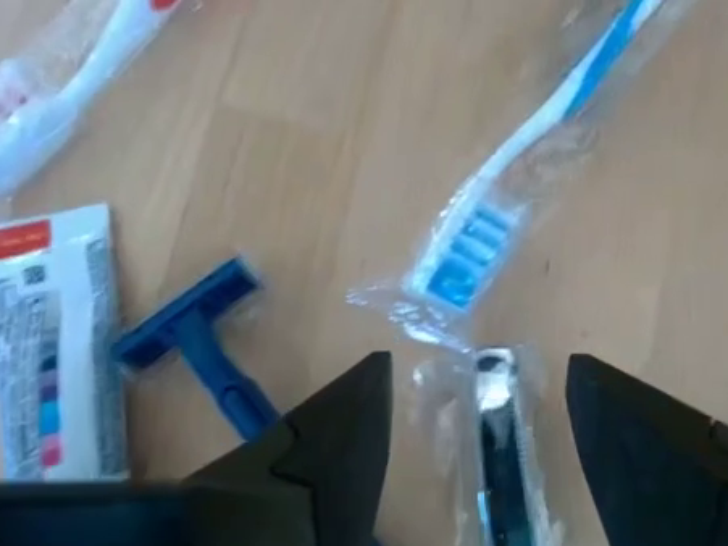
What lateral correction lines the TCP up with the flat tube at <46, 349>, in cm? Left by 11.3 cm
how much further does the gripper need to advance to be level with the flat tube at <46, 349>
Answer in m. 0.025 m
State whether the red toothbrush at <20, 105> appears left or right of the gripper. Left
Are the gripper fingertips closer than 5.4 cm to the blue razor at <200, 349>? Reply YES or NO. NO
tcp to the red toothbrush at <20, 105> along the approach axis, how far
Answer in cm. 5.8 cm
